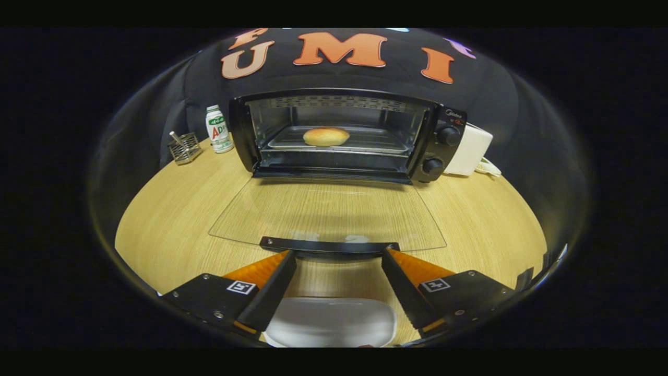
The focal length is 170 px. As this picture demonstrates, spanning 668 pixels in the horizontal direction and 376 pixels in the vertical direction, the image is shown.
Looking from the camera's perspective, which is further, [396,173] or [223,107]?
[223,107]

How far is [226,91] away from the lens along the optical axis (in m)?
0.556

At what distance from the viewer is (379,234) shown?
0.222 m

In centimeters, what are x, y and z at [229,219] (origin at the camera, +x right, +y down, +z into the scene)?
(-17.4, 4.5, 23.1)

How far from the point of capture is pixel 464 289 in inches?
2.37

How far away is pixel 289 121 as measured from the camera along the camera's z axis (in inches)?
14.41

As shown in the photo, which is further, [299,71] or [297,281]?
[299,71]

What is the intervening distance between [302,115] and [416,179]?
31.5 cm

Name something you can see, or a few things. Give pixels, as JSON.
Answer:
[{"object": "pale wood-grain table", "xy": [172, 219]}]

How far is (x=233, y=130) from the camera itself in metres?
0.216

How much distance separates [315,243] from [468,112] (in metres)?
0.927

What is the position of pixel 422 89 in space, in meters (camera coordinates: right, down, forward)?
(0.365, -0.524, 0.531)

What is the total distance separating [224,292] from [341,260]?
149 mm

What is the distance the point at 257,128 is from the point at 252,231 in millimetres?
187

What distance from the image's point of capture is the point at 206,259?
173 mm

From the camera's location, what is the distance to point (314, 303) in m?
0.145

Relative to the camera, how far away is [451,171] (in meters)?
0.324

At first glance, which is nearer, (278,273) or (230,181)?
(278,273)
